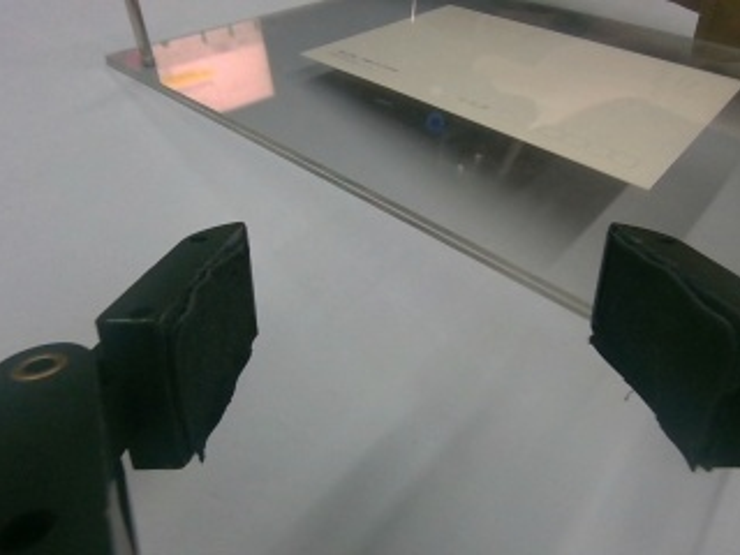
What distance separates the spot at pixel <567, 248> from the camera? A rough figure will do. about 8in
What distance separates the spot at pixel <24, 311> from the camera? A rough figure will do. about 6in
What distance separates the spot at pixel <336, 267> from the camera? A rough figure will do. about 7in
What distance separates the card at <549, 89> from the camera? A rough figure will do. about 12in
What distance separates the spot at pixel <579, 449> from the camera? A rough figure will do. about 6in
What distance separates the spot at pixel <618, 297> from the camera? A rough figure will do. about 4in
